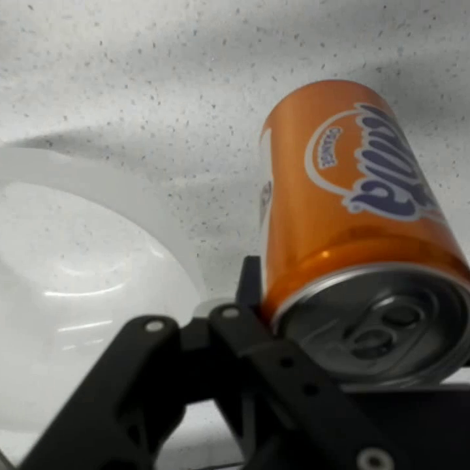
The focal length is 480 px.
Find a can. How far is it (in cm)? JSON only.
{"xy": [372, 291], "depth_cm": 12.2}
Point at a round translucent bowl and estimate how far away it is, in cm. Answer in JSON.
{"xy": [18, 249], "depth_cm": 33.7}
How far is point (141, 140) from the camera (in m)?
0.296
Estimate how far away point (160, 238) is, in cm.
24.2
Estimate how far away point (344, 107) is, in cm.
17.1
